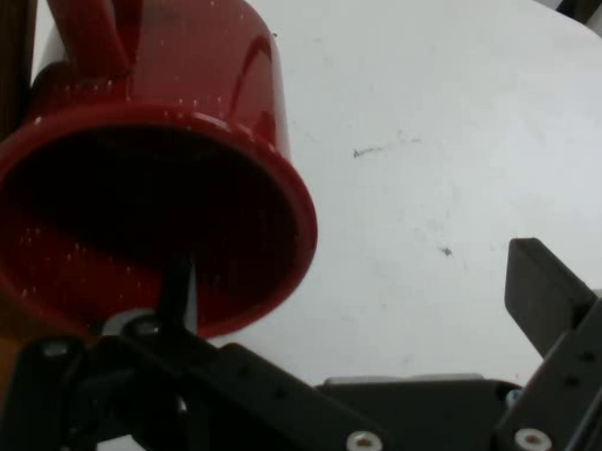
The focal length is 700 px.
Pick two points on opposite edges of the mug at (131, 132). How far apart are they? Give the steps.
Actual size ≈ 7.7 cm
Edge pixels: (30, 103), (302, 181)
Size in the image = √((302 − 30)² + (181 − 103)²) = 283 px
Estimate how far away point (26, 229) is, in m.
0.234
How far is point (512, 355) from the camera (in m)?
0.329
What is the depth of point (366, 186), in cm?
37.5
